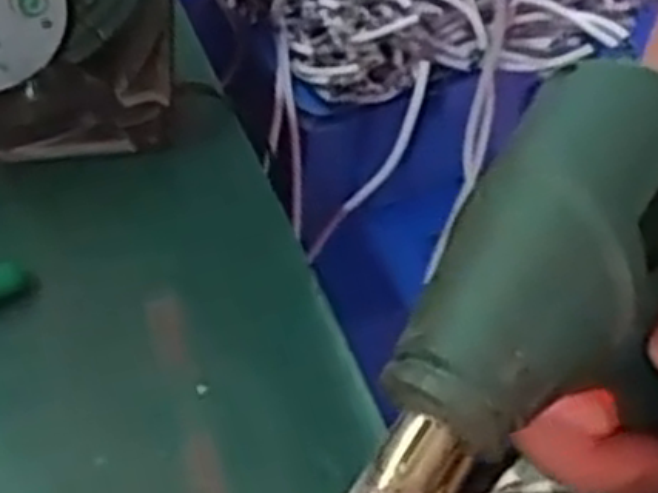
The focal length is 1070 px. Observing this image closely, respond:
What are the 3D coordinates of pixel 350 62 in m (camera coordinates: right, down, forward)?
(0.014, -0.133, 0.784)

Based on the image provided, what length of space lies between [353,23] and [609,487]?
541 millimetres

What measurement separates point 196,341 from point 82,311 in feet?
0.108

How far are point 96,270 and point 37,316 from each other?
23mm

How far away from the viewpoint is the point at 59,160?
32.5 cm

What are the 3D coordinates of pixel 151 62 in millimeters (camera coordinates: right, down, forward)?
(-52, -54, 309)

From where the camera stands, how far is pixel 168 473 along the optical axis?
266 millimetres

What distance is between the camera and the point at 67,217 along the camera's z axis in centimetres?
31.2

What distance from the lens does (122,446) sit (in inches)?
10.53

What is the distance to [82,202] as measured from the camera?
1.040 feet

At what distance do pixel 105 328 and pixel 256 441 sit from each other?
0.053m

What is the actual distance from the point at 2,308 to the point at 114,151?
67 millimetres

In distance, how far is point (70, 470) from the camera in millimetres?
261

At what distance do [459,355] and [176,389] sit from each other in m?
0.097

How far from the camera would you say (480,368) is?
20.9 cm

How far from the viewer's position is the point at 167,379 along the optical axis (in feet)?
0.930

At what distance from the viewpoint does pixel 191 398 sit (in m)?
0.280

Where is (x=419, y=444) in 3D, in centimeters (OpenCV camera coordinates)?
(1.6, 3.7, 21.1)
